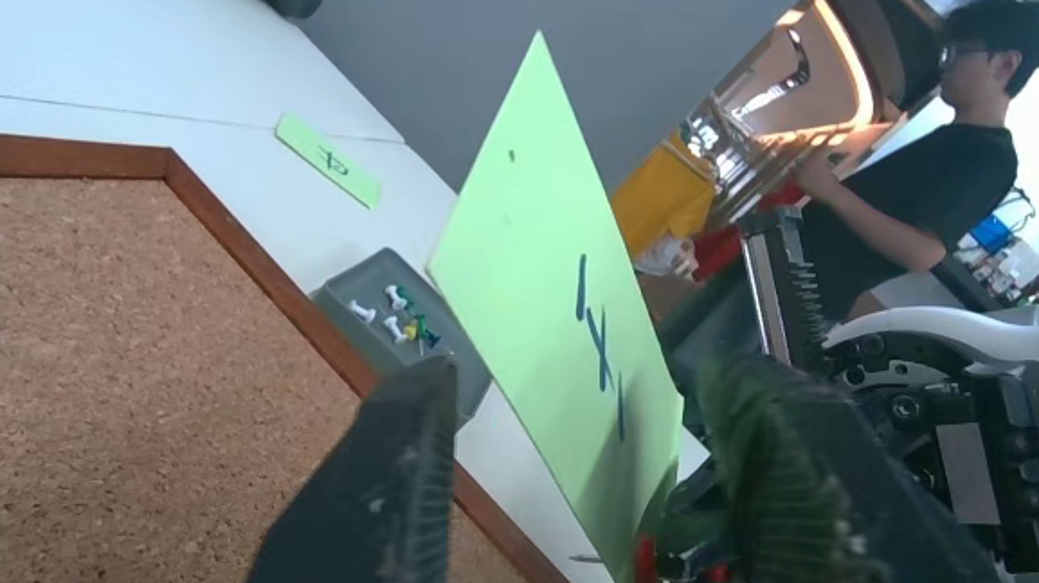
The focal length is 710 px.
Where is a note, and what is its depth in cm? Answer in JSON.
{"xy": [292, 132], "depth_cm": 44.4}
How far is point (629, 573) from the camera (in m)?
0.117
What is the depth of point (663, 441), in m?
0.144
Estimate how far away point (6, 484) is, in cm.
14.9
